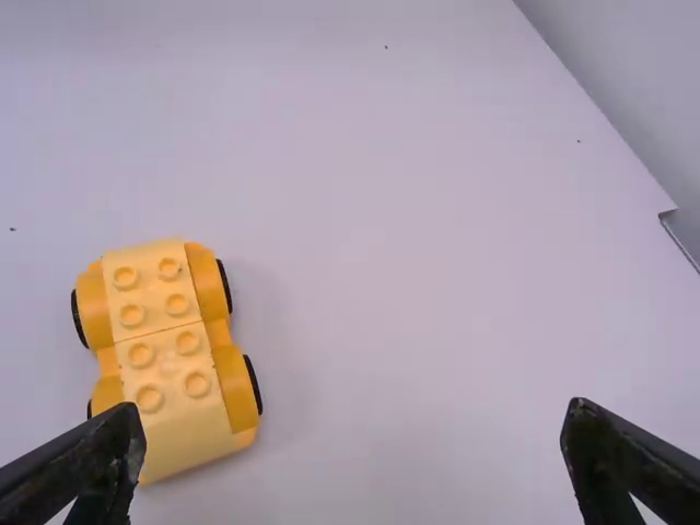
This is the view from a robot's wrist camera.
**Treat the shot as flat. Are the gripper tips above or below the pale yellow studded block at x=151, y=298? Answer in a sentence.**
In the shot, the gripper tips are below the pale yellow studded block at x=151, y=298.

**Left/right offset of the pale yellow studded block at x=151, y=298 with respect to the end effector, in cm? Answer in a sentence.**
To line the gripper up with the pale yellow studded block at x=151, y=298, it needs to move 7.7 cm left.

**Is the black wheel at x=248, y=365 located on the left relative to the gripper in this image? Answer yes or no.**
Yes.

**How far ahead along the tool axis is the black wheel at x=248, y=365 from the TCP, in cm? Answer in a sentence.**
Measured along the approach axis, the fingertips are short of the black wheel at x=248, y=365 by 6.8 cm.

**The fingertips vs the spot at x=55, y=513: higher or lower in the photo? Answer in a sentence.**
In the photo, the fingertips appear higher than the spot at x=55, y=513.

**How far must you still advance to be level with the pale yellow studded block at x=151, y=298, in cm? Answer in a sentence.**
To be level with the pale yellow studded block at x=151, y=298, the gripper must still advance 7.1 cm.

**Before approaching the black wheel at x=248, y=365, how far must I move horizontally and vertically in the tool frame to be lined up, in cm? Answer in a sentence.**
The in-plane displacement from the gripper axis to the black wheel at x=248, y=365 amounts to 4.2 cm left and 3.8 cm down.

